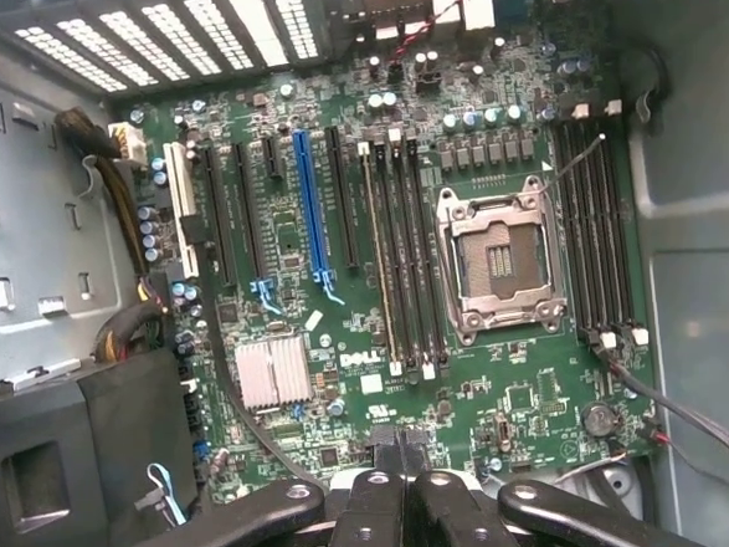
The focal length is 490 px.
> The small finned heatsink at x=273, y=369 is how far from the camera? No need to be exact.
32 cm.
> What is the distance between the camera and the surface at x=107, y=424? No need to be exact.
22 cm.
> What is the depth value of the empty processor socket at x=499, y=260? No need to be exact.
32 cm.
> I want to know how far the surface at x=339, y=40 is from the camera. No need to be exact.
31 cm.
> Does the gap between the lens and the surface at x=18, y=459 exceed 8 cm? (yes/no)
Yes.
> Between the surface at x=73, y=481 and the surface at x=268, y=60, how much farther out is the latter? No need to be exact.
10 cm.
